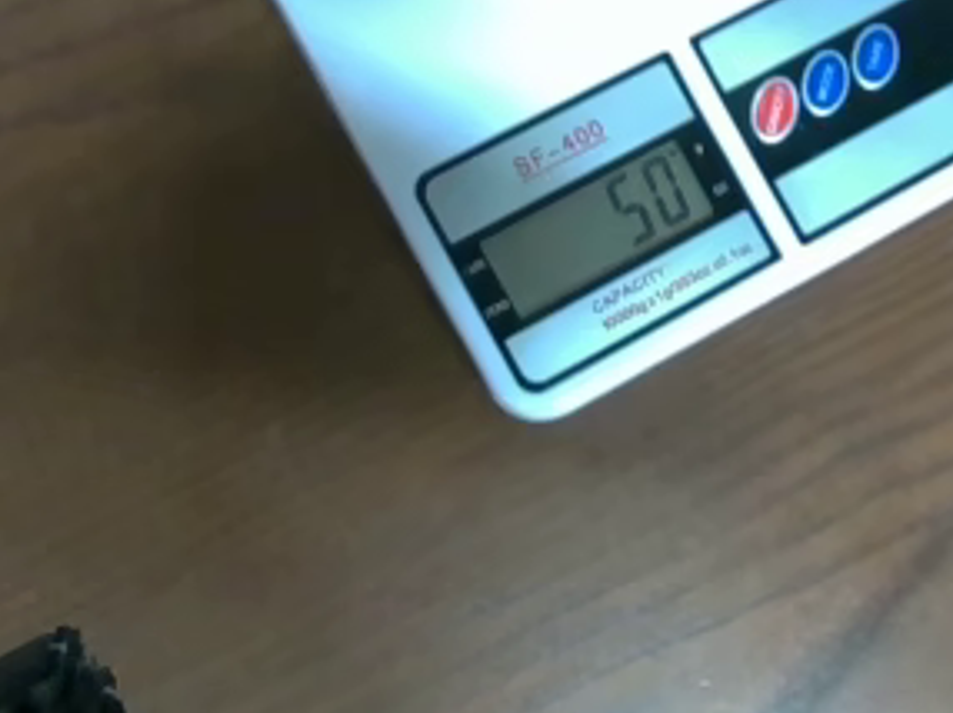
is the display more than 3.8 centimetres across
no
answer left or right: which way must the scale located at (658, 44) move to be horizontally centred in the image?
left
Which direction must the display be moved, horizontally, to be centred in the photograph?
left
For reaching the display, does the scale located at (658, 44) go up or down in the picture?
down
